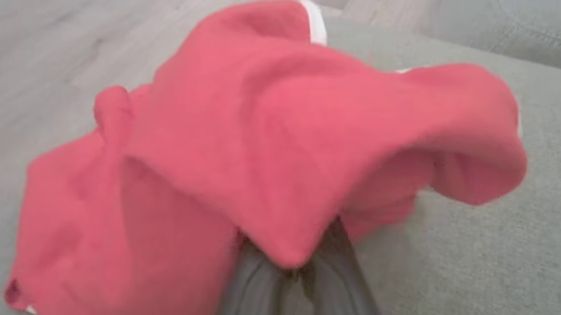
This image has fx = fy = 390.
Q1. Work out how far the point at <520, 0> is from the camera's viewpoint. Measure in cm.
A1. 45.3 centimeters.

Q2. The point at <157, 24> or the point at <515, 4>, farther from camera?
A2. The point at <157, 24>.

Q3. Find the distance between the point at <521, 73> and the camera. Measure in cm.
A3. 28.3 centimeters.

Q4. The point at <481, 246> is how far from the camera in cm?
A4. 17.0 centimeters.

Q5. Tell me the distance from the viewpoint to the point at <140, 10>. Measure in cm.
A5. 109.2 centimeters.

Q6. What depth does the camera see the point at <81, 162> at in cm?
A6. 18.8 centimeters.

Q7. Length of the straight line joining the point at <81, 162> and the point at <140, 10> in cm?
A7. 103.9 centimeters.

